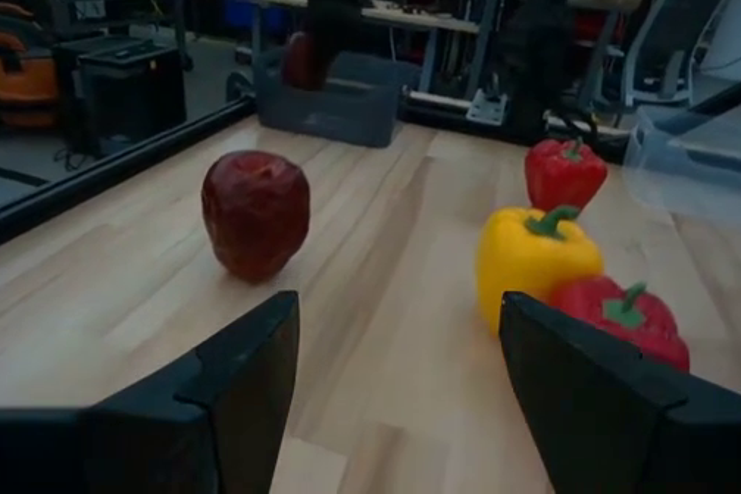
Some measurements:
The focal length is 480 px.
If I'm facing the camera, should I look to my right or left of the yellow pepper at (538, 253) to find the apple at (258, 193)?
Right.
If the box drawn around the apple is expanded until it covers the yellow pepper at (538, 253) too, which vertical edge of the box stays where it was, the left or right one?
Left.
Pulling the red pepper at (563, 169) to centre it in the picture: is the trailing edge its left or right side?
Right.
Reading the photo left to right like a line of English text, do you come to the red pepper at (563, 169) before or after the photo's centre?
After.
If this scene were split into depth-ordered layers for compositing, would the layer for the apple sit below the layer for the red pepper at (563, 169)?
No.
